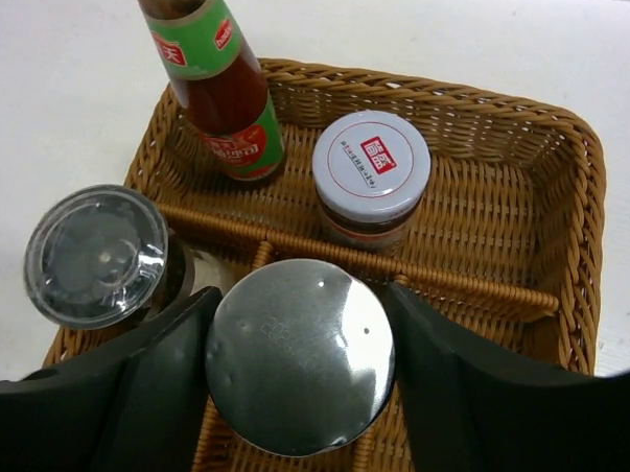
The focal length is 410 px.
Seen from the camera, the spot at <590, 207> lies at a depth of 0.235 m.
As for the spot at <191, 463> and the spot at <285, 40>, the farther away is the spot at <285, 40>.
The z-distance from the camera to the spot at <558, 317> is 0.223 m.
From the viewpoint of this photo, the spot at <109, 180> is 0.349 m away.
Relative to the camera, the spot at <54, 43> is deeper than the spot at <225, 314> by 0.292 m.
The real-world distance between the spot at <54, 43> and the spot at <225, 314> is approximately 0.430 m.
